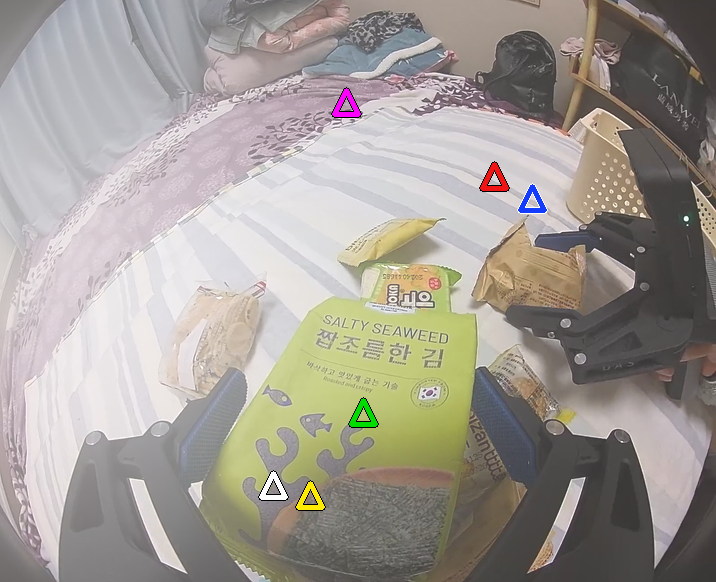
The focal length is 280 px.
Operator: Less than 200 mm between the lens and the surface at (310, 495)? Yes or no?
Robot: yes
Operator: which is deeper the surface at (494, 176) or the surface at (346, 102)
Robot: the surface at (346, 102)
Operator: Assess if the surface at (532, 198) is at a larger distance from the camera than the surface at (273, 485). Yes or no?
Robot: yes
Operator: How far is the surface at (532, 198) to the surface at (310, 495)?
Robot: 316 mm
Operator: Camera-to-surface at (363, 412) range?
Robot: 96 mm
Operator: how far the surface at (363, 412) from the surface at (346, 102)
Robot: 797 mm
